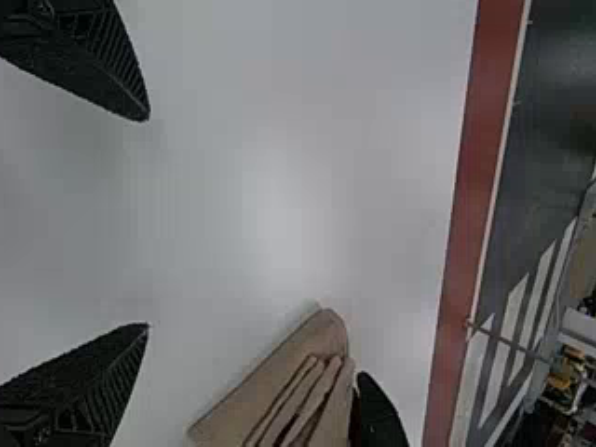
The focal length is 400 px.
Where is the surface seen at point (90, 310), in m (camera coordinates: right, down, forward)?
(-0.127, 0.053, 0.250)

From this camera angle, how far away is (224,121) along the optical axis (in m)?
0.275

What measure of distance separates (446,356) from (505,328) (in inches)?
60.60

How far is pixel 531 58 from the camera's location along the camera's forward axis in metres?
2.712

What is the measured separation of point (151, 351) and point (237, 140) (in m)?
0.162

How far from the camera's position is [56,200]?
21.9 centimetres

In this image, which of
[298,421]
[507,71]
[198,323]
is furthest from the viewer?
[507,71]

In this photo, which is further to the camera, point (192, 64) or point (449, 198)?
point (449, 198)

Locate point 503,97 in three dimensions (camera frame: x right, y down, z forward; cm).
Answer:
(134.6, -82.3, 258.2)

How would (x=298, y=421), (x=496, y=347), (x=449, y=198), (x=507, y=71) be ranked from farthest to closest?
(x=496, y=347)
(x=507, y=71)
(x=449, y=198)
(x=298, y=421)

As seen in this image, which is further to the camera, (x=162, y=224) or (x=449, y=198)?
(x=449, y=198)

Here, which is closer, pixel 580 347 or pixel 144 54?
pixel 144 54

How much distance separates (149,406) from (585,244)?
298.97 inches

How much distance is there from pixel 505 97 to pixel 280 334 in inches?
109.81

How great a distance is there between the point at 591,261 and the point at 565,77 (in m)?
5.225

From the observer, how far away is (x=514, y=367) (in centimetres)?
527.8

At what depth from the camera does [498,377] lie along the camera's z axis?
4.759 m

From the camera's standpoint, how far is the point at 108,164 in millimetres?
232

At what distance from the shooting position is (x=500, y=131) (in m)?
2.691

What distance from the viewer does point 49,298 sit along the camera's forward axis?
0.758 ft

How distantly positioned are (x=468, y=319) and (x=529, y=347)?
3083 millimetres

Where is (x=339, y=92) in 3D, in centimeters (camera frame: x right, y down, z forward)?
(3.6, -11.3, 34.4)

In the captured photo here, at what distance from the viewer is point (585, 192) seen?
17.791 ft
